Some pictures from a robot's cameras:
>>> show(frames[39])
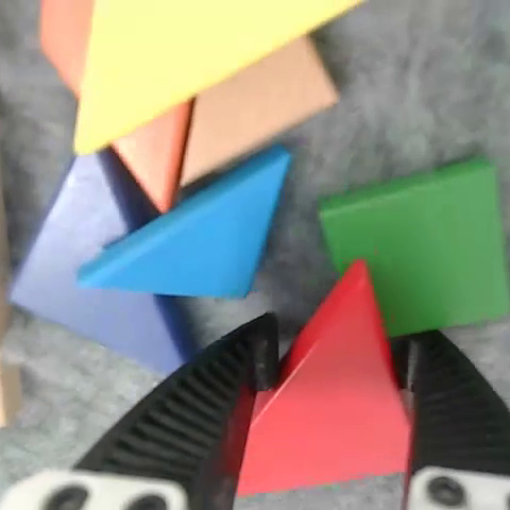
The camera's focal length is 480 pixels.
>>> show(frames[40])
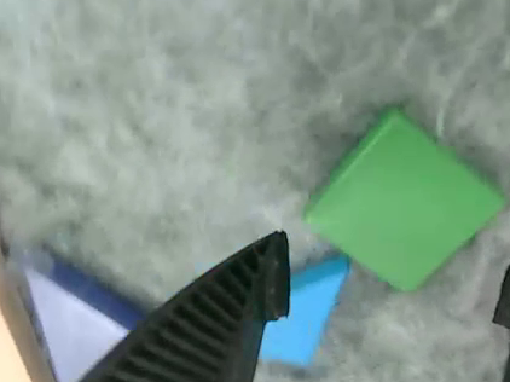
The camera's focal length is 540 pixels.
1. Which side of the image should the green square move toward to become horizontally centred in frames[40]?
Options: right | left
left
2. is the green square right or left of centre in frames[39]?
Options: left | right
right
